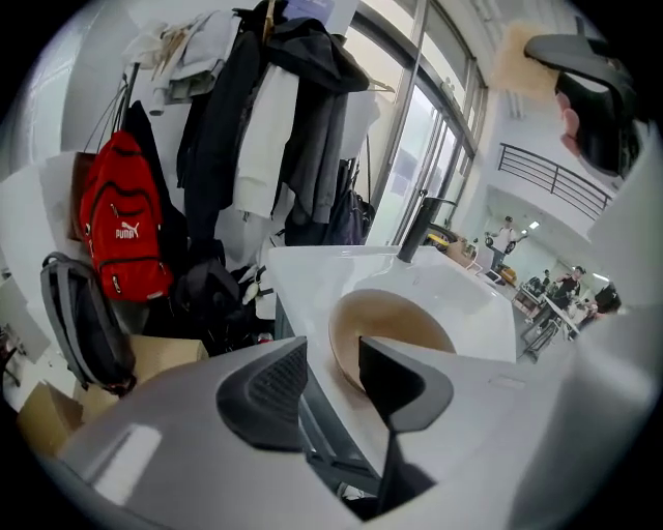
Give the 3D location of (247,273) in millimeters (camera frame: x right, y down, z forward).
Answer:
(-470, 70, 831)

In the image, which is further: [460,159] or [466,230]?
[466,230]

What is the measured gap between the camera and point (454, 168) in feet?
6.87

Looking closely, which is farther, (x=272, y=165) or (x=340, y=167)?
(x=340, y=167)

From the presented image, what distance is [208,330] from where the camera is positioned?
0.61 meters

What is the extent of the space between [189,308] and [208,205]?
40.9 centimetres

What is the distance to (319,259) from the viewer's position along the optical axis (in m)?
0.28

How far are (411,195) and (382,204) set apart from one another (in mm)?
611

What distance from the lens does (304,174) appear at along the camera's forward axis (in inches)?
21.03

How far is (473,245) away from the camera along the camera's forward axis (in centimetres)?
256.1

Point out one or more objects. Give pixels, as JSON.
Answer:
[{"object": "bowl", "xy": [399, 324]}]

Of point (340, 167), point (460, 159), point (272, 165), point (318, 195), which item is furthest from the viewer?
point (460, 159)

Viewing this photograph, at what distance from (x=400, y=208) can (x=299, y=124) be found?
1971 mm

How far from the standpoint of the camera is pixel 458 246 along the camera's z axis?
2611mm

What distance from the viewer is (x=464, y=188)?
266.3 centimetres

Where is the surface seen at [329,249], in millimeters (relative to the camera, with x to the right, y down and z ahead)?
(2, -24, 321)

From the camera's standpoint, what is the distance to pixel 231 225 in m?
0.83

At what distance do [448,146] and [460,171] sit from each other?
0.97m
